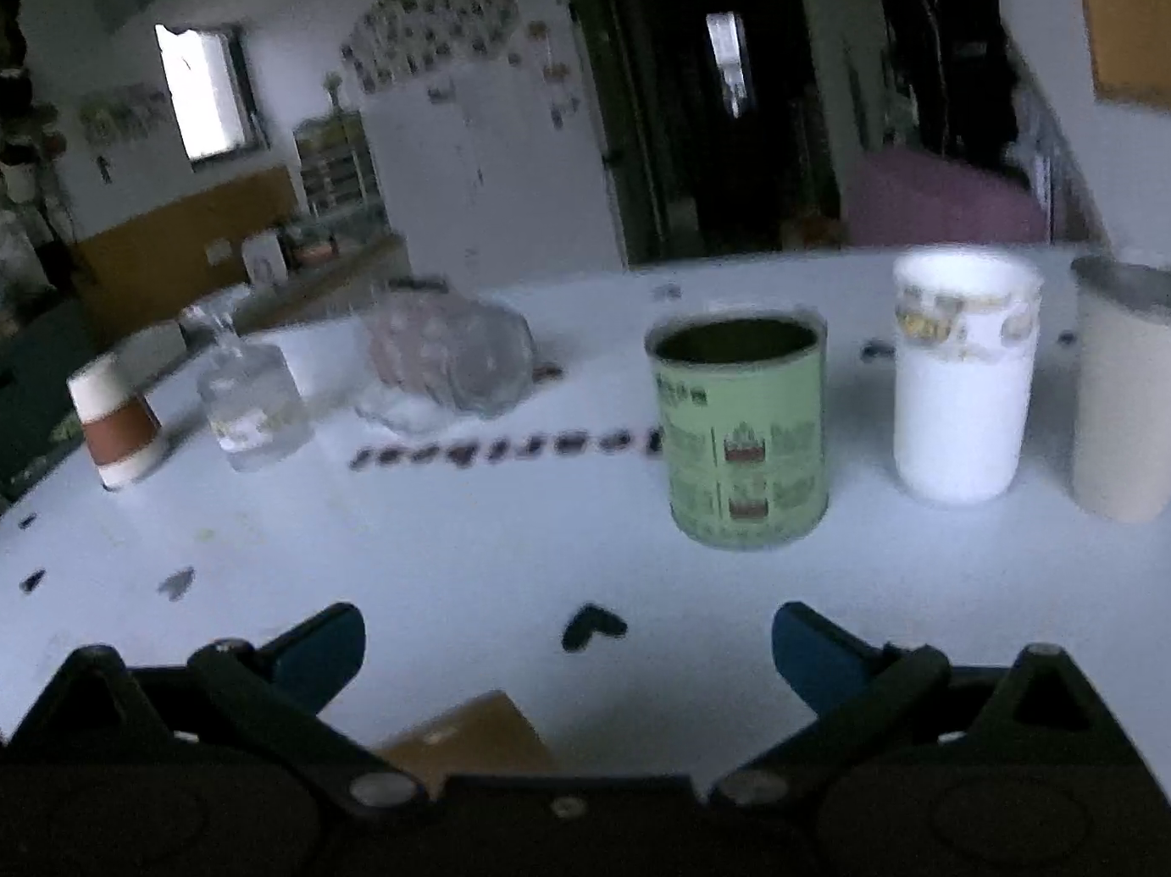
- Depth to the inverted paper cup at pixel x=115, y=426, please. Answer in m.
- 0.422 m
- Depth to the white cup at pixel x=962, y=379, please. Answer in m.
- 0.195 m
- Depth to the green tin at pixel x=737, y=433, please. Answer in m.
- 0.219 m
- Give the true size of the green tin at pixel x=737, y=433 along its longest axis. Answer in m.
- 0.100 m
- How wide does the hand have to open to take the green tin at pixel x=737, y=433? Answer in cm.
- 6.3 cm
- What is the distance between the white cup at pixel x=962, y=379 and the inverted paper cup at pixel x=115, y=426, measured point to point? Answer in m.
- 0.568 m
